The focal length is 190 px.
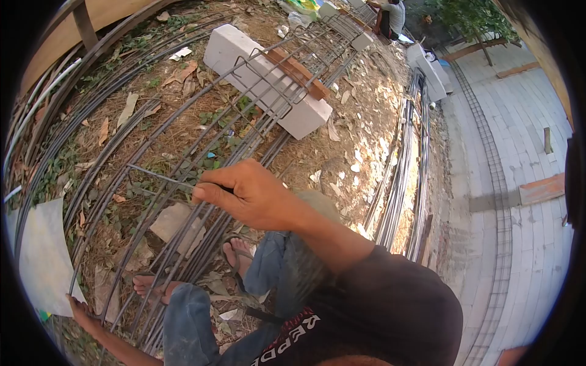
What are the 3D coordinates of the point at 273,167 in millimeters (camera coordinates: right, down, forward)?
(-77, -52, 772)

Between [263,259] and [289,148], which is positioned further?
[289,148]

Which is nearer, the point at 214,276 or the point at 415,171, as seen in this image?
the point at 214,276

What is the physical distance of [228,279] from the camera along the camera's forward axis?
583 millimetres

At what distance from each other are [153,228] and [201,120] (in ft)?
1.382

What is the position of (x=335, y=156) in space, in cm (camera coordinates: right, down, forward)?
(23.1, -12.8, 98.5)

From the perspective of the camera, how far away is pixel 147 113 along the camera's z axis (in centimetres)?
48.7

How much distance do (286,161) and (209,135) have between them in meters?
0.345

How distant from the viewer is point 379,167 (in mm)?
1210

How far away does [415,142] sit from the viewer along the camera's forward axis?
1.676m

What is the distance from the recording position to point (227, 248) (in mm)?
561

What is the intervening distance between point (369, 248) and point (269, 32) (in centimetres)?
121.9

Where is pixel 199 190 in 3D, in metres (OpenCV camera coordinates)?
(-0.105, 0.012, 0.196)

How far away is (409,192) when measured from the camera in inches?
55.20

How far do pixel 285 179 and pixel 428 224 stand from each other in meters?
1.652

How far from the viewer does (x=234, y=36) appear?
0.543m

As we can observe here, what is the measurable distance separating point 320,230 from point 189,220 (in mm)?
315

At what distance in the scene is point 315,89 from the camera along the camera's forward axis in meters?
0.631

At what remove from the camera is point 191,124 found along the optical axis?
59.5 cm

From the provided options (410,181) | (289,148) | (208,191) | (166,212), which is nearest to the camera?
(208,191)

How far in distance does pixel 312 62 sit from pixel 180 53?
0.797 meters

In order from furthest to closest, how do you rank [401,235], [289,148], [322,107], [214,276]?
[401,235], [289,148], [322,107], [214,276]

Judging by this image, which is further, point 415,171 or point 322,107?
point 415,171
